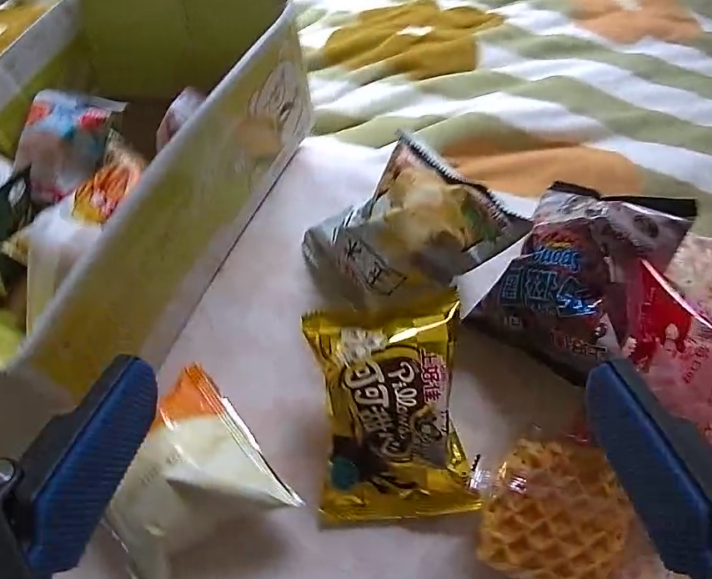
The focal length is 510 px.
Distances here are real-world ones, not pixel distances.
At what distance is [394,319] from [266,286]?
0.10 m

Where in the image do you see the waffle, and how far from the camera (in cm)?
(559, 516), 22.0 cm

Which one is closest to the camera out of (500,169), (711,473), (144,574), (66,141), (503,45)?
(711,473)

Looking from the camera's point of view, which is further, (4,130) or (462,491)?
(4,130)

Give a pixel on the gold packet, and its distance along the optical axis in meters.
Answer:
(392,416), 0.245 meters

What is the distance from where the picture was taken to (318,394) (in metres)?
0.29

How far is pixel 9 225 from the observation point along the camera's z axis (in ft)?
1.00

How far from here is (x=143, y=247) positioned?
10.01 inches

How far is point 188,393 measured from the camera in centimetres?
26.5

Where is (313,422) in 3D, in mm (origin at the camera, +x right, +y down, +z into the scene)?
(-24, 76, 285)

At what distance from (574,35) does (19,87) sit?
74.1cm

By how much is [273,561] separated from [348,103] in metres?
0.56

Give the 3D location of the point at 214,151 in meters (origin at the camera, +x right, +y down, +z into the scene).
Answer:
(-0.082, -0.078, 0.280)

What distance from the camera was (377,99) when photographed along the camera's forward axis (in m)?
0.64

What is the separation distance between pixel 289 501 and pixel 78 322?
0.13m

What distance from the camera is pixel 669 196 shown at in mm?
513

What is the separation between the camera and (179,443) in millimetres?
235

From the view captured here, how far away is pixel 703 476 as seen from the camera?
0.229 ft

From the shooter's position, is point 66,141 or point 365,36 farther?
point 365,36
